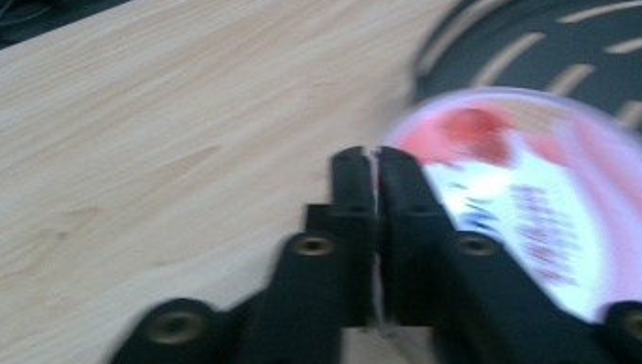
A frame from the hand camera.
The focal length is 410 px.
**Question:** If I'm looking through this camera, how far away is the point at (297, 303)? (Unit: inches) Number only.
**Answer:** 2.4

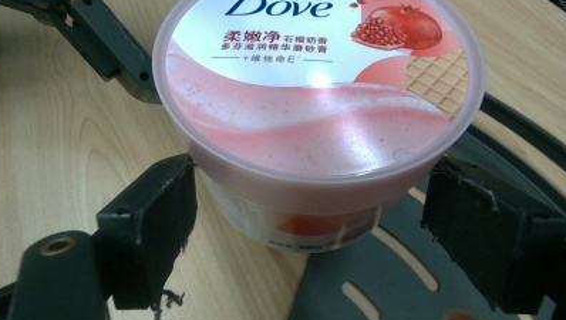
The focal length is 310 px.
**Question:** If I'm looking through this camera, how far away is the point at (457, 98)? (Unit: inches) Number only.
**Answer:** 2.8

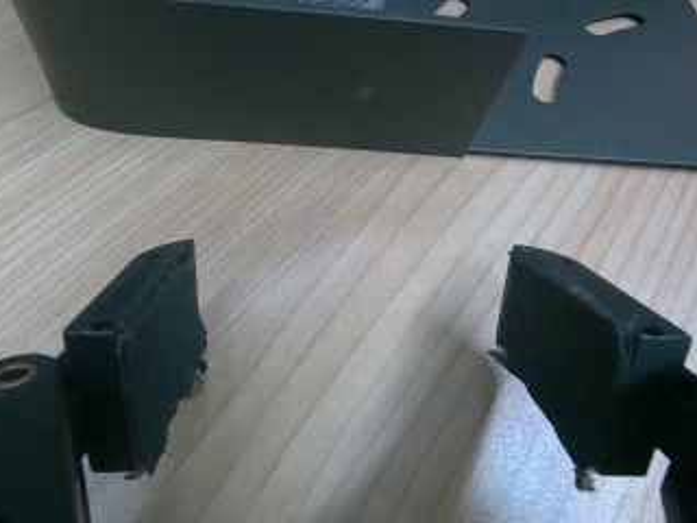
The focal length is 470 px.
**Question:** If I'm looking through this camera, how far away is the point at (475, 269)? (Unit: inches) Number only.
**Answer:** 4.8

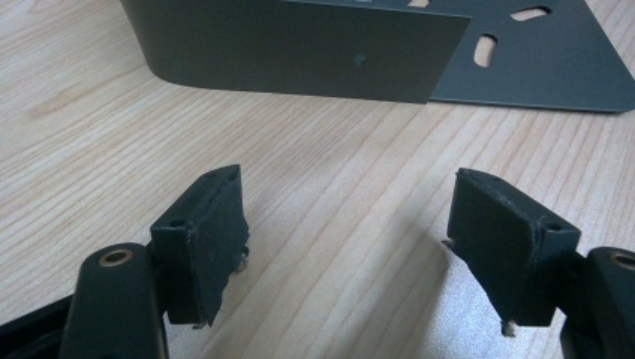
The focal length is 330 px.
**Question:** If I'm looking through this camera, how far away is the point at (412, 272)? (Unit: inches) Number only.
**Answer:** 4.0

